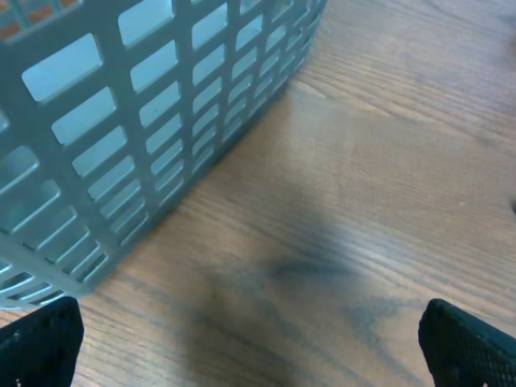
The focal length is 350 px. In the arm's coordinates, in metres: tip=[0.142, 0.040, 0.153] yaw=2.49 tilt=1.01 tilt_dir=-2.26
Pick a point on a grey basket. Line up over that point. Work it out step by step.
Grey basket: at (80, 102)
Where the gripper would land: (230, 370)
Gap right in the picture: about -0.061 m
Gap up in the picture: about 0.072 m
Picture right, in the arm's axes = (cos(yaw), sin(yaw)) = (cos(2.49), sin(2.49)) = (-0.795, 0.606)
Picture up, in the arm's axes = (-sin(yaw), cos(yaw)) = (-0.606, -0.795)
Move = gap right * picture right + gap up * picture up = -0.061 * (-0.795, 0.606) + 0.072 * (-0.606, -0.795) = (0.005, -0.094) m
New position = tip + move = (0.142, 0.040) + (0.005, -0.094) = (0.147, -0.054) m
Length of the move = sqrt(0.005^2 + (-0.094)^2) = 0.094 m
Lined up before the move (within 0.02 m)? 0.094 >= 0.02, so no
